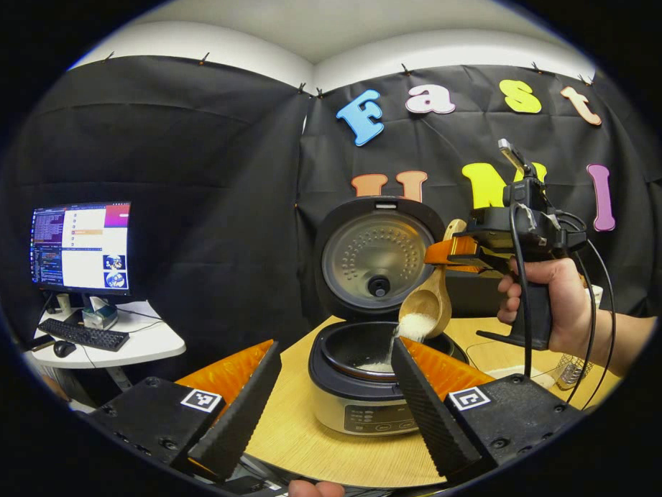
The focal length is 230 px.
The camera depth at the spot at pixel (372, 139) is 34.6 inches.
Depth comparison of the spot at pixel (237, 143) and the spot at pixel (392, 213): the farther is the spot at pixel (237, 143).
The distance from the camera to the spot at pixel (243, 189) is 35.0 inches.
As far as I can tell, the spot at pixel (215, 188) is 32.0 inches from the camera.
In this image, the depth of the spot at pixel (179, 361) is roughly 26.8 inches.
